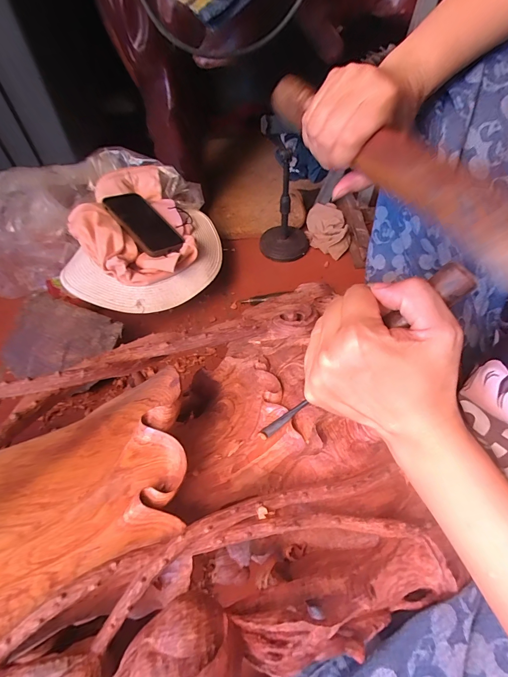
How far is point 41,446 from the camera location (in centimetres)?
24.8

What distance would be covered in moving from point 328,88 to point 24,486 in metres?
0.367

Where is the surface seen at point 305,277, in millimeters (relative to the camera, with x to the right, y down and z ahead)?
(109, -130, 706)

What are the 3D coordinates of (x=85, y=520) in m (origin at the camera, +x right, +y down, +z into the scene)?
(-0.109, 0.118, 0.215)

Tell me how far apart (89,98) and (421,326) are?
1.058 metres

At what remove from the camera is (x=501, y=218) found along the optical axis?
12.54 inches

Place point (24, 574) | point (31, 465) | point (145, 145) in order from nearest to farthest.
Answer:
point (24, 574) < point (31, 465) < point (145, 145)

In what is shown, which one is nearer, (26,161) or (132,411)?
(132,411)

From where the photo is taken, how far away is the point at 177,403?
0.872 ft

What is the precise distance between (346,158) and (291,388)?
0.187 meters

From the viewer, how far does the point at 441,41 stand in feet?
0.900

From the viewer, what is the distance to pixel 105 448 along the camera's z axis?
9.74 inches

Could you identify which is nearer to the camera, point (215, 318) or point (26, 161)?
point (215, 318)

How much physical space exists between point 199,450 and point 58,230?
576mm

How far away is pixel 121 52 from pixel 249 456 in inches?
27.81

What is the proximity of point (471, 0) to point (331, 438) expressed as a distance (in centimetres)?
37.6

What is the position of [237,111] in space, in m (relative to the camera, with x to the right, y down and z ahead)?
(-0.055, -0.744, 1.086)

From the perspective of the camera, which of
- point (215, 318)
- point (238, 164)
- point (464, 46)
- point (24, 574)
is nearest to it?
point (24, 574)

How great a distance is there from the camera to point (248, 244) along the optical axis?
30.50 inches

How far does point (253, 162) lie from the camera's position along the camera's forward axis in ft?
3.354

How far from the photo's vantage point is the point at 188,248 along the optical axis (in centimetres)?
60.4

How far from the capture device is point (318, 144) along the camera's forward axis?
0.270m

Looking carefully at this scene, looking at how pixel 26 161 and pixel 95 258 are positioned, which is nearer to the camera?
pixel 95 258
